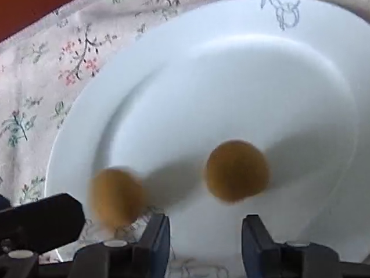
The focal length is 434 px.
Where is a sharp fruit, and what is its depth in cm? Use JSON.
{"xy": [236, 170], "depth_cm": 19.5}
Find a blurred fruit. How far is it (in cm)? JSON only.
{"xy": [117, 197], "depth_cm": 20.0}
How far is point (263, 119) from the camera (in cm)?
22.7
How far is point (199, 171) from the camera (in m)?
0.222
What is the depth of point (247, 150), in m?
0.199
